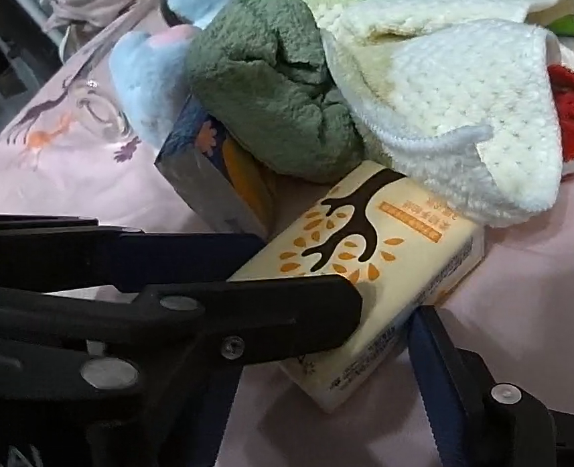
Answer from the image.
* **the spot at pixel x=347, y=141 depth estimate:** 6.3 in
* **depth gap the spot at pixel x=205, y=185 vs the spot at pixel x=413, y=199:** 1.0 in
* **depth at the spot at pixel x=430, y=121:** 5.0 in
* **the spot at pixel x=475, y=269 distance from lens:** 5.1 in
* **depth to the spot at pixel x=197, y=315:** 2.8 in
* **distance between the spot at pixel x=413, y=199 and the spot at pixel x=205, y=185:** 2.9 in
